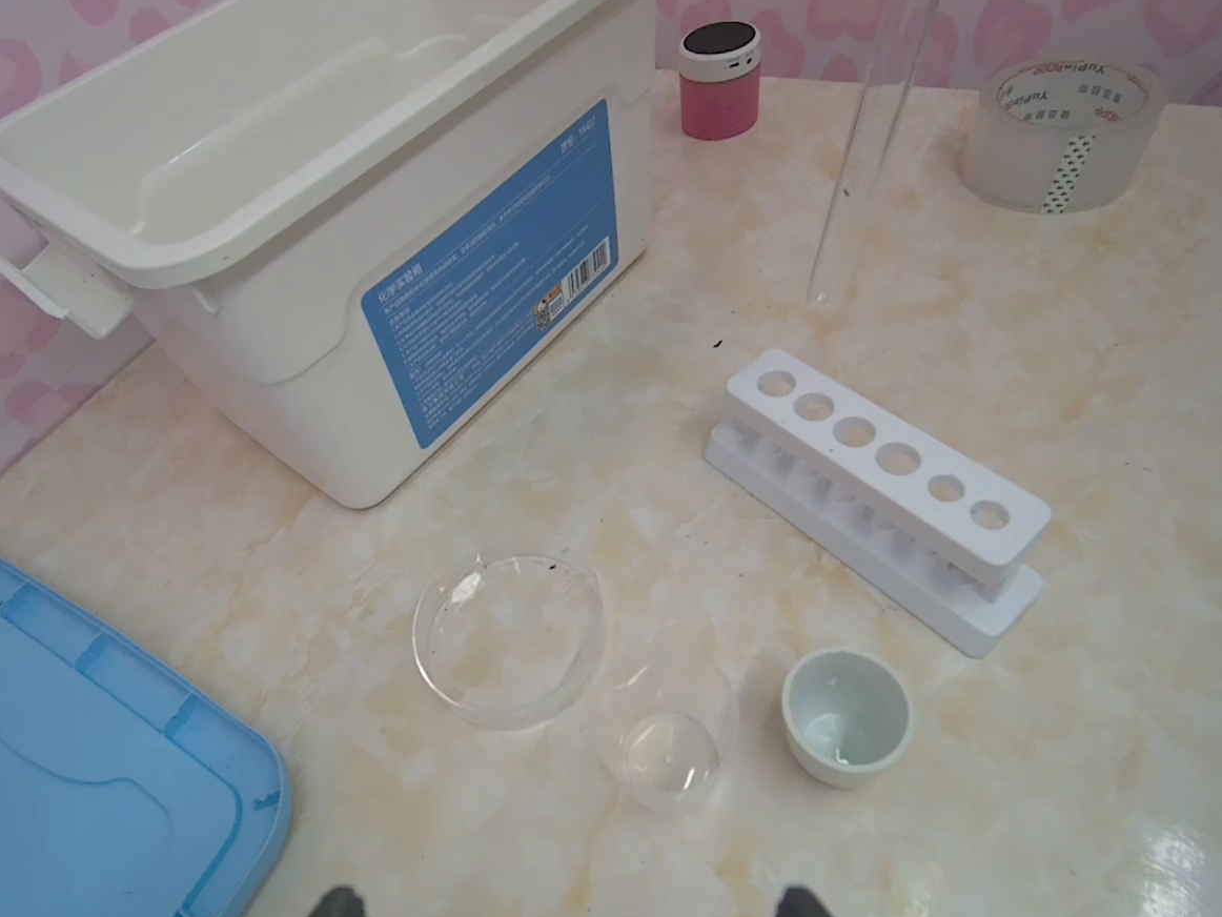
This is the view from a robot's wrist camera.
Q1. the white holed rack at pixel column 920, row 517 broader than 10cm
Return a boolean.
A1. False

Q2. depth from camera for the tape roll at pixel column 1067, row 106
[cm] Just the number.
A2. 46.7

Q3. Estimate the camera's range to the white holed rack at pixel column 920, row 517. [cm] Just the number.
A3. 27.8

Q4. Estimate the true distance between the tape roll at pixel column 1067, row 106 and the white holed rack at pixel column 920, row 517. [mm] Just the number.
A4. 373

